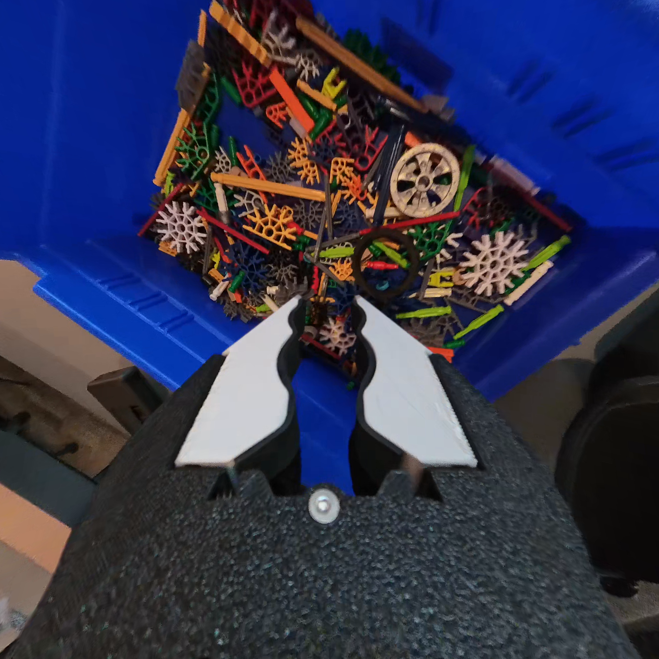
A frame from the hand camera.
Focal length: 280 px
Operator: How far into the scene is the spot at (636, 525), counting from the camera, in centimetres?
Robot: Looks like 13.5 cm.
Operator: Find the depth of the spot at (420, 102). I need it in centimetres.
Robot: Close to 15.2 cm.
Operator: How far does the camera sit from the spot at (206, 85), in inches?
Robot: Its depth is about 7.0 in.
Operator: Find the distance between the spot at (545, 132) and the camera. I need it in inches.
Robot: The spot at (545, 132) sits about 4.7 in away.
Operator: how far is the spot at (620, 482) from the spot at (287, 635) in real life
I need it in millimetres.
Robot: Around 175 mm.
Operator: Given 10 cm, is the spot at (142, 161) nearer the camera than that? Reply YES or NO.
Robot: NO
